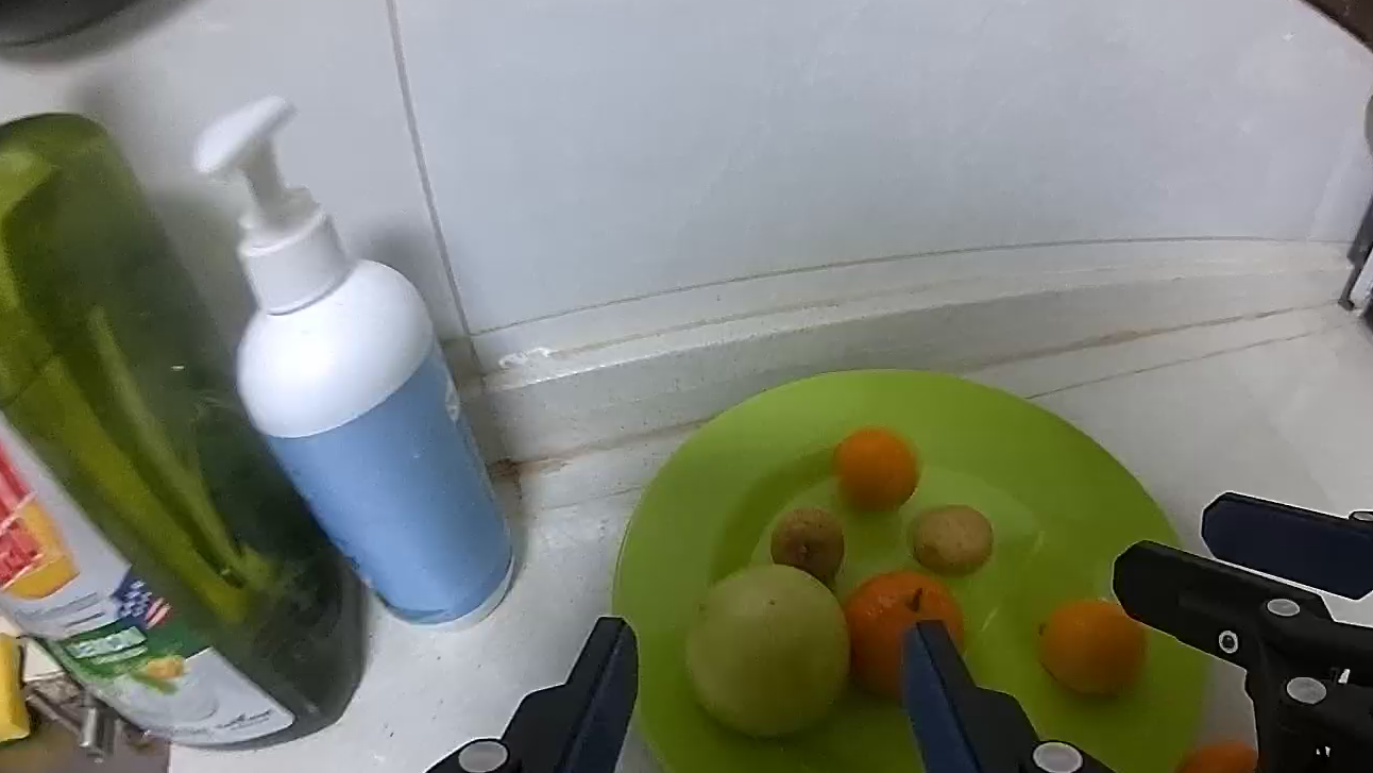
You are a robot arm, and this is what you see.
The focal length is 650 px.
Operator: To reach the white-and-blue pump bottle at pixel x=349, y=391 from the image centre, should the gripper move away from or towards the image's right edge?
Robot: Away from
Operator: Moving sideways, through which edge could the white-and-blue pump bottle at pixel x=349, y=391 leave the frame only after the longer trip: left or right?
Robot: Right
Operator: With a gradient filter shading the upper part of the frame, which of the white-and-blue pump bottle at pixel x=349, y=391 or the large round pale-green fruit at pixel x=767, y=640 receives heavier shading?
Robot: The white-and-blue pump bottle
